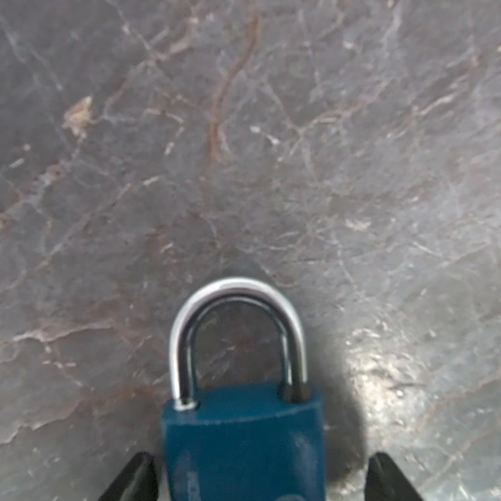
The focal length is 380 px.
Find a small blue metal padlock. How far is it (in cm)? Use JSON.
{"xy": [245, 457], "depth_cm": 8.5}
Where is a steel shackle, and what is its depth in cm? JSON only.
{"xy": [249, 291], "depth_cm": 9.1}
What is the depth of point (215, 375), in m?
0.096
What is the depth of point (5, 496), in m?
0.098
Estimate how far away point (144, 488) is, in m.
0.086
